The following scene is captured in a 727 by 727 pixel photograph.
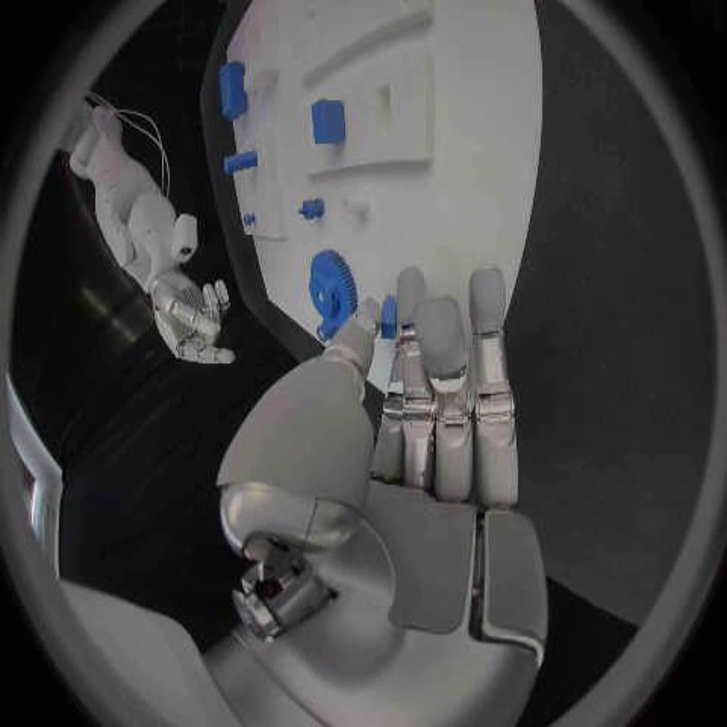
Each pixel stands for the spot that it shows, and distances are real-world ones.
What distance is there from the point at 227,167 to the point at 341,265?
159mm

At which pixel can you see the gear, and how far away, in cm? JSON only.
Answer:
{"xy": [330, 287], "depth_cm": 16.5}

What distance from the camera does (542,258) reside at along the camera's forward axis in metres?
0.069

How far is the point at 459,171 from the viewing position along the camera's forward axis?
74mm

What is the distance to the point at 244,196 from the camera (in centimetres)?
22.1

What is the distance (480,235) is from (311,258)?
0.537ft

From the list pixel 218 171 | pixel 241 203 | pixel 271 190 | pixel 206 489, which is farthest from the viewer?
pixel 206 489

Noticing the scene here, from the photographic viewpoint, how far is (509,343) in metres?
0.101

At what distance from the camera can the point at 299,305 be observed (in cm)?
27.3

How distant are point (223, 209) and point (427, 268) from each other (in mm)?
562

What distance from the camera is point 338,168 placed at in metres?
0.117

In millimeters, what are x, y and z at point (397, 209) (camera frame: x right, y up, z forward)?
(18, 73, 108)

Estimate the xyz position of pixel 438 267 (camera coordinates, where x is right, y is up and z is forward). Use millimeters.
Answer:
(41, 44, 108)

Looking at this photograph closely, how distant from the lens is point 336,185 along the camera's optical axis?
0.422ft

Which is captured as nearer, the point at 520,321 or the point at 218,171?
the point at 520,321

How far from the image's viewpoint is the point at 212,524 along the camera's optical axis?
0.403 metres

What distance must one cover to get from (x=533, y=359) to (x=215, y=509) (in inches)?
27.81

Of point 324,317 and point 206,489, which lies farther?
point 206,489
